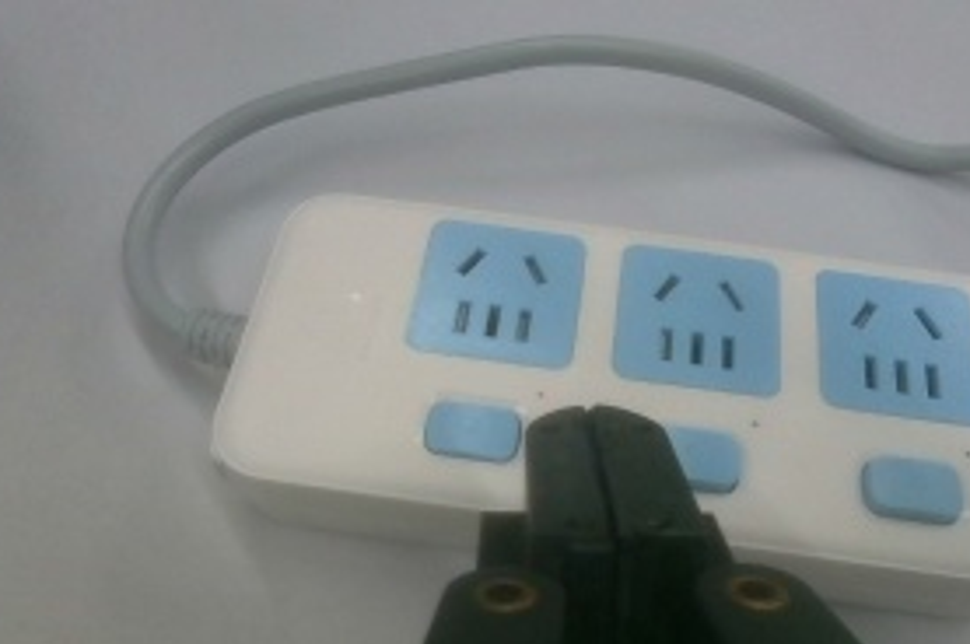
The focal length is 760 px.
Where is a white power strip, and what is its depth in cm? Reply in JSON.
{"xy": [838, 376], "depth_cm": 15.6}
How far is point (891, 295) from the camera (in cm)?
16.6
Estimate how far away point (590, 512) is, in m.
0.088
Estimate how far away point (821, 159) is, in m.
0.226
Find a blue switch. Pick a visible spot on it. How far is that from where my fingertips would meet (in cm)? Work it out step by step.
Where the fingertips would meet: pixel (580, 464), depth ≈ 11.2 cm
Blue switch: pixel (912, 484), depth ≈ 14.4 cm
Ahead = object depth - fingertip depth = 14.4 - 11.2 = 3.2 cm
Right of the fingertips ≈ 6.5 cm
Down from the fingertips ≈ 0.6 cm
Total distance = sqrt(ahead^2 + right^2 + down^2) = sqrt(3.2^2 + 6.5^2 + 0.6^2) = 7.3 cm
